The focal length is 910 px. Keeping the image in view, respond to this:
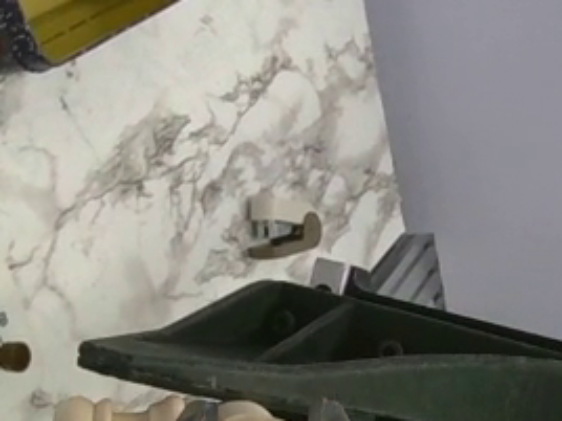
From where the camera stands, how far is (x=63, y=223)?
1.546ft

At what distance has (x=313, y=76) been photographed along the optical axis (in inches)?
28.28

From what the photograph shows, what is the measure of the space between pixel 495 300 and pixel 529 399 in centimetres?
73.0

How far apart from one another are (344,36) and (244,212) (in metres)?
0.222

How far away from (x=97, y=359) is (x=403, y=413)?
0.066 m

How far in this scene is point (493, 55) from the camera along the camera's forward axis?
0.808 metres

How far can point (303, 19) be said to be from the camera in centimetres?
70.7

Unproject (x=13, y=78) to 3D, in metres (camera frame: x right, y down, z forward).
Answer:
(-0.127, -0.062, 0.445)

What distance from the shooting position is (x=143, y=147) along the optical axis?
0.530 metres

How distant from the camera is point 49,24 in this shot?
1.473 feet

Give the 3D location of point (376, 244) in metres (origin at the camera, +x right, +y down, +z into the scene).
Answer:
(0.087, 0.032, 0.820)

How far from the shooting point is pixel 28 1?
44.9 centimetres

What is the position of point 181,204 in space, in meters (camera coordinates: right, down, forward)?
(-0.060, -0.003, 0.561)

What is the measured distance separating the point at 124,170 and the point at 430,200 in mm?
446

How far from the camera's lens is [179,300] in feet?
1.819

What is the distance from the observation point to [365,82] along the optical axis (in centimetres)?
81.0

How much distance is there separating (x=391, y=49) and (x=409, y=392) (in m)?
0.685

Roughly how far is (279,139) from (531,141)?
0.273m
